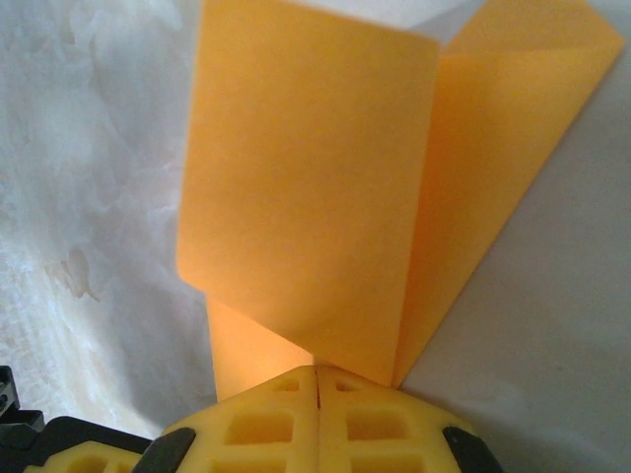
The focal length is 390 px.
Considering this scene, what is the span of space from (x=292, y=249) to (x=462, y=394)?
4.5 centimetres

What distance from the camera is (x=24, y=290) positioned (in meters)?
0.281

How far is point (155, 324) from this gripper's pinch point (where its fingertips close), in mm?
82

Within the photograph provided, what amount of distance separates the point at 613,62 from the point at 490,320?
4.0 cm

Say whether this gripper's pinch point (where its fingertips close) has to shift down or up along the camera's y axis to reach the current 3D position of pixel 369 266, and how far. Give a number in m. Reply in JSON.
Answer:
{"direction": "up", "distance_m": 0.030}

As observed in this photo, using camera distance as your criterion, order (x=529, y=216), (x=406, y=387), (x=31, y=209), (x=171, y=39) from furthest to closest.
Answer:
(x=31, y=209) > (x=171, y=39) > (x=406, y=387) > (x=529, y=216)

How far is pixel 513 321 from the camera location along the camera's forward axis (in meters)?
0.062

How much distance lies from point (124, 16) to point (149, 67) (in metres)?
0.019

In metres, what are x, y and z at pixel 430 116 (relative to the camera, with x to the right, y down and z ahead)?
(0.018, -0.020, 0.061)

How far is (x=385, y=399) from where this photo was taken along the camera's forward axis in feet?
0.240

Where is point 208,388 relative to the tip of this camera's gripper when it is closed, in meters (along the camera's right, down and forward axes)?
(-0.037, 0.015, 0.038)

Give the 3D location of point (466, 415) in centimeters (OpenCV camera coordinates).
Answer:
(2.8, 3.2, 7.0)

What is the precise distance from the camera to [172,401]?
0.153m

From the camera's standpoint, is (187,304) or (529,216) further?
(187,304)

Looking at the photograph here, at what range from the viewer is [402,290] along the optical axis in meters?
0.073

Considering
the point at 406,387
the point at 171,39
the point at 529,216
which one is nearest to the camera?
the point at 529,216

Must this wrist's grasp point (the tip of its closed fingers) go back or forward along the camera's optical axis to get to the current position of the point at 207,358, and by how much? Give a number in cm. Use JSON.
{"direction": "forward", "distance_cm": 3.4}

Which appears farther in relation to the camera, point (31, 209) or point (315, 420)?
point (31, 209)

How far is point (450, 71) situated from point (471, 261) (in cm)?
3.0

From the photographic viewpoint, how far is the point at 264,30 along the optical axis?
77mm

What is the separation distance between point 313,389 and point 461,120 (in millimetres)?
56

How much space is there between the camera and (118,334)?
175 mm

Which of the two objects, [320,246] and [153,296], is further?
[153,296]

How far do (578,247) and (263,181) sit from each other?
6.2 centimetres

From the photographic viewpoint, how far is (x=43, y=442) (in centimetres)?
11.7

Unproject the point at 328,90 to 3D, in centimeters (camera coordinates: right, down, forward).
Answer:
(0.2, -2.8, 7.1)

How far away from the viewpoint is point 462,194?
6.2 centimetres
